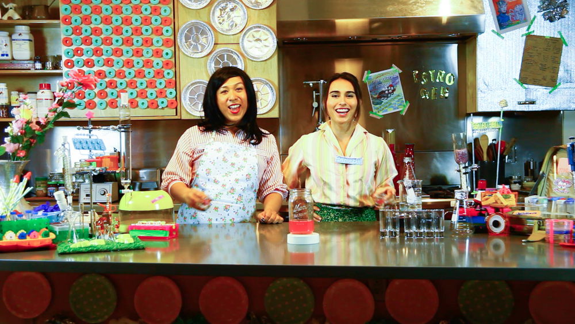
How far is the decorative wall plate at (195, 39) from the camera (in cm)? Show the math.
Edge pixels: (177, 39), (214, 39)
Actual size ~ 27.3 cm
Size in pixels = 214 - 177 = 37 px
Focal length ~ 560 px
Depth = focal length * actual size / size in pixels = 560 * 27.3 / 37 = 413.2 cm
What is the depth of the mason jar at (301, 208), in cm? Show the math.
Edge pixels: (301, 188), (301, 234)
Actual size ~ 15.2 cm
Size in pixels = 234 - 188 = 46 px
Depth = focal length * actual size / size in pixels = 560 * 15.2 / 46 = 185.0 cm
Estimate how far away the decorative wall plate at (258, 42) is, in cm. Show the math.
Edge pixels: (239, 42), (277, 42)
Actual size ~ 27.7 cm
Size in pixels = 277 - 239 = 38 px
Depth = focal length * actual size / size in pixels = 560 * 27.7 / 38 = 408.2 cm
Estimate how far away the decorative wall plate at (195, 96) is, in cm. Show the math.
Edge pixels: (198, 79), (194, 116)
Actual size ~ 27.4 cm
Size in pixels = sqrt((198 - 194)**2 + (116 - 79)**2) = 37 px
Depth = focal length * actual size / size in pixels = 560 * 27.4 / 37 = 414.7 cm
